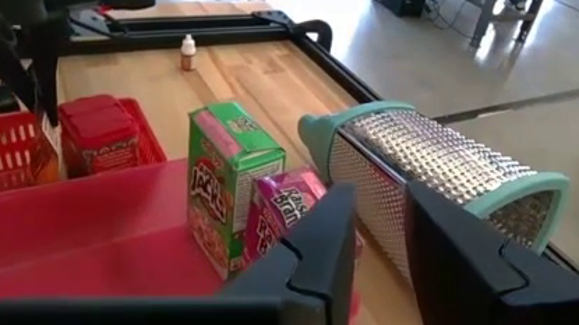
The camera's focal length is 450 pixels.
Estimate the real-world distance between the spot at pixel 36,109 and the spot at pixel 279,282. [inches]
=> Roughly 13.5 in
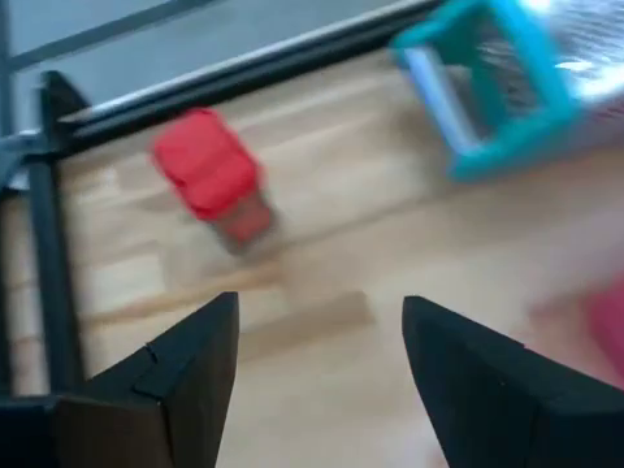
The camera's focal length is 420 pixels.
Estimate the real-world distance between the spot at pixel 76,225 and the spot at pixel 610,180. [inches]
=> Roughly 15.8 in
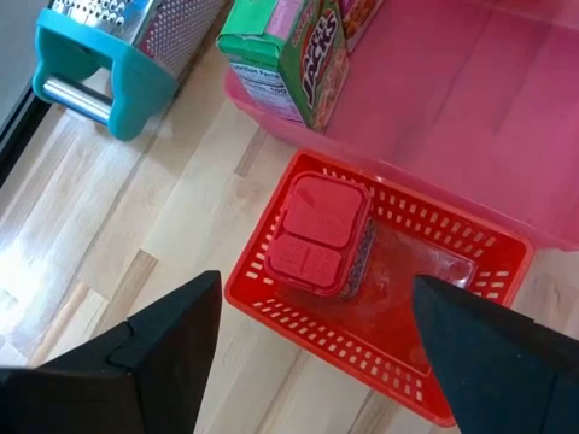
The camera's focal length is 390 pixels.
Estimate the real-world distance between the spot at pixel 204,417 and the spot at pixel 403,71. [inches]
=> Roughly 12.3 in
